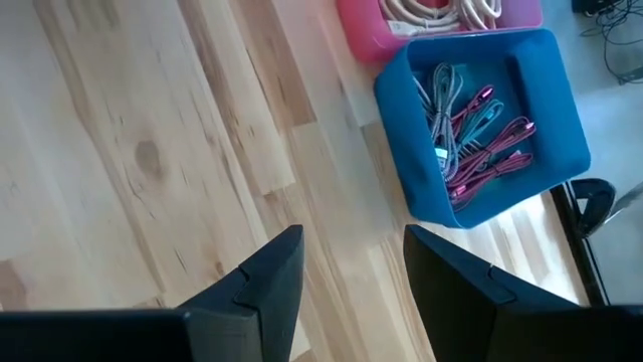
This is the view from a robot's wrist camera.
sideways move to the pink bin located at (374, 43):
right: 3.4 centimetres
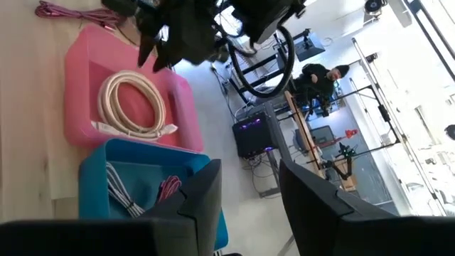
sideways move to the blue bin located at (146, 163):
left: 17.0 centimetres
